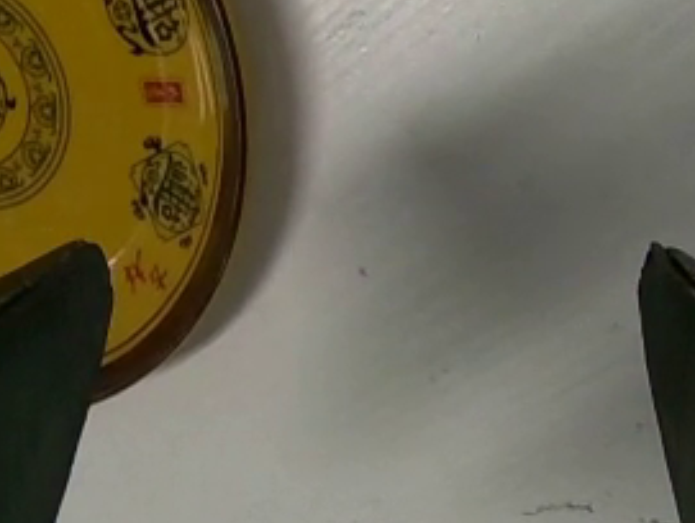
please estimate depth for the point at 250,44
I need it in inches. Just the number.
8.0
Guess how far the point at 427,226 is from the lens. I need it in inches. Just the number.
8.1
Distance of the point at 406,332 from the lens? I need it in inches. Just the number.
8.5
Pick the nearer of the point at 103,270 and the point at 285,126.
point at 103,270
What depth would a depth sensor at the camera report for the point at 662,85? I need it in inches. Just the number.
7.0
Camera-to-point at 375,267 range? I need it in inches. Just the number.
8.4
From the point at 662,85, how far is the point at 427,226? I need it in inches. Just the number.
2.2
